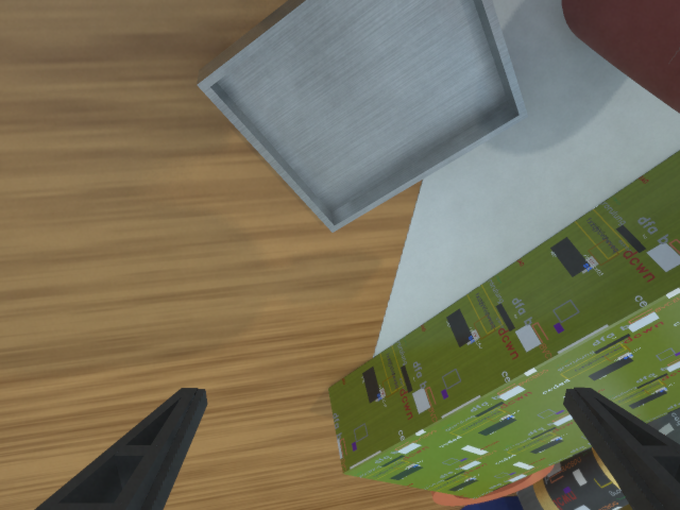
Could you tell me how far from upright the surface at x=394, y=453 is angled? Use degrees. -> 88
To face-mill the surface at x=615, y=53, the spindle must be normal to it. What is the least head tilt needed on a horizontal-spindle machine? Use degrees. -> 3
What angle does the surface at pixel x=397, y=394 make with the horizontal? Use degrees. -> 90
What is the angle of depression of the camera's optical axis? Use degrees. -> 45
